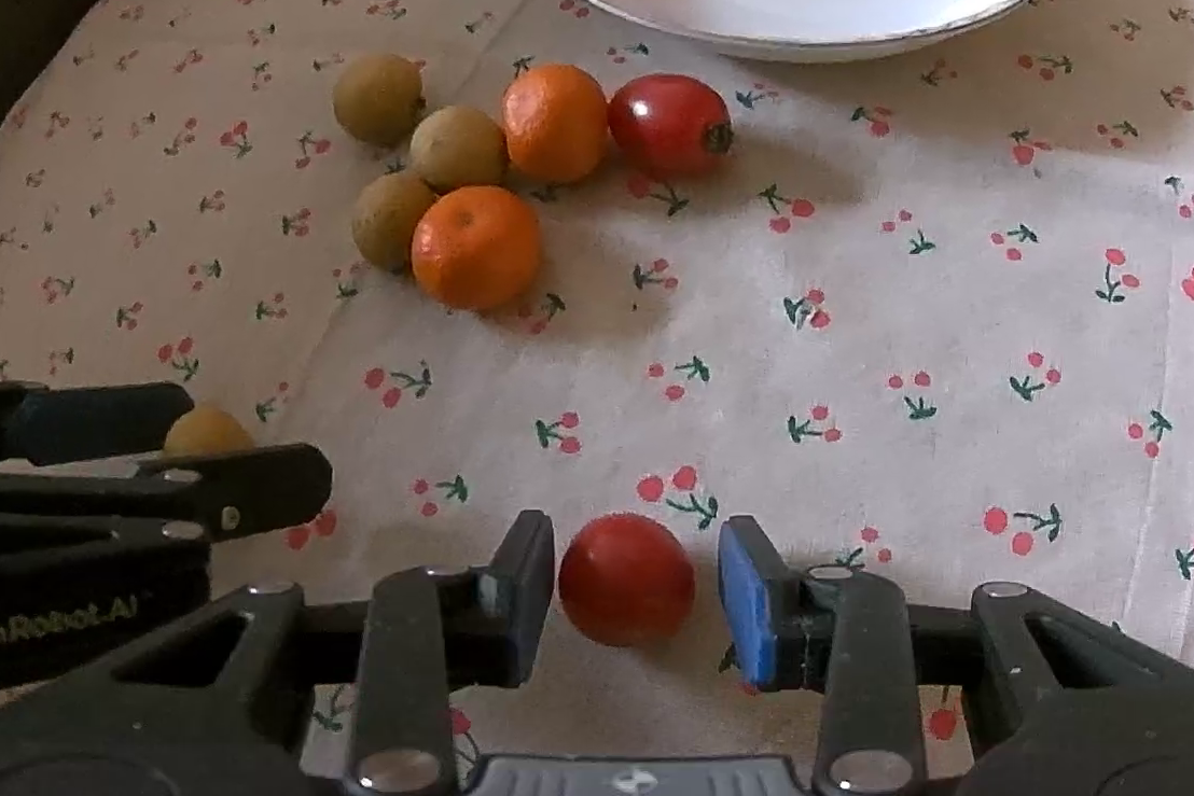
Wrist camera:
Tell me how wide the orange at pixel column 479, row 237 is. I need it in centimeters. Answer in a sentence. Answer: A grasp on the orange at pixel column 479, row 237 requires a jaw opening of about 3.4 cm.
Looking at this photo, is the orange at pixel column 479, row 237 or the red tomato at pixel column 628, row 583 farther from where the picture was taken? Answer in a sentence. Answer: Between the orange at pixel column 479, row 237 and the red tomato at pixel column 628, row 583, the one lying at greater depth is the orange.
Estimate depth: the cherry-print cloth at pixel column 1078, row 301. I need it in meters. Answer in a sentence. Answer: Measured from the camera, the cherry-print cloth at pixel column 1078, row 301 is 0.191 m away.
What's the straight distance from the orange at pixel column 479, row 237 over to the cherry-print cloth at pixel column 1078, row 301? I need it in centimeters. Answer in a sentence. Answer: The estimated distance from the cherry-print cloth at pixel column 1078, row 301 to the orange at pixel column 479, row 237 is 15.8 cm.
